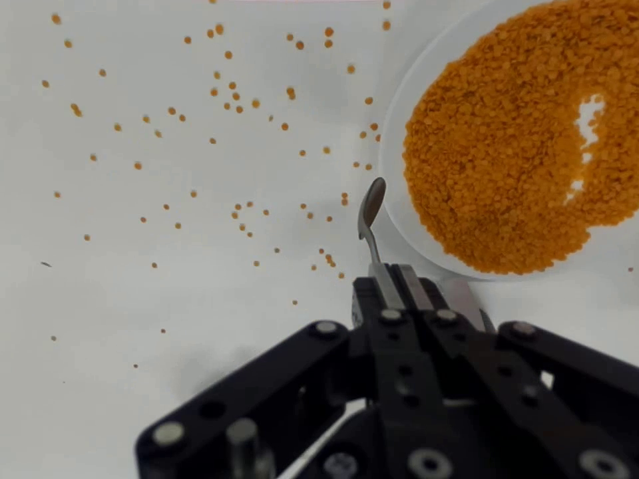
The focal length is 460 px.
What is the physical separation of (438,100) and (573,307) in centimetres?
20.6

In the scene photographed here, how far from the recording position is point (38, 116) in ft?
0.932

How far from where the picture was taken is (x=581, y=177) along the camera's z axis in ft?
0.981

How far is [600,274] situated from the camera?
34.4cm

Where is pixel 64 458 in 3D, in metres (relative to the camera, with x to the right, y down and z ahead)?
(-0.272, 0.233, 0.476)

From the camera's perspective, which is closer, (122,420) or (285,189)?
(285,189)

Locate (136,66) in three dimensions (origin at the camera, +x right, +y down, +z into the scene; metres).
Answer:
(-0.109, -0.103, 0.268)

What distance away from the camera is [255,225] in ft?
1.065

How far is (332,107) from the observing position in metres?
0.280

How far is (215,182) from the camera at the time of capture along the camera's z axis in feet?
1.008

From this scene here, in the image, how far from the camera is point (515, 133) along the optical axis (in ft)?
0.914

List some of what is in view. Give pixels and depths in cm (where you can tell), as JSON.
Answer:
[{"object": "orange grains", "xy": [495, 146], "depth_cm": 28.1}, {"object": "spoon", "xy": [373, 208]}, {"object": "plate", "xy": [395, 153], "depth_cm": 28.3}]

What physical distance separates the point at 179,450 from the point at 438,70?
241 mm

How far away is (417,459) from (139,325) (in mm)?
349

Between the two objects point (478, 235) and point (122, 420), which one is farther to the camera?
point (122, 420)

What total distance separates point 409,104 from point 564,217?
13.4 centimetres

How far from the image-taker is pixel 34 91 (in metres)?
0.276

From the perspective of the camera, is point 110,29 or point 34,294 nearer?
point 110,29
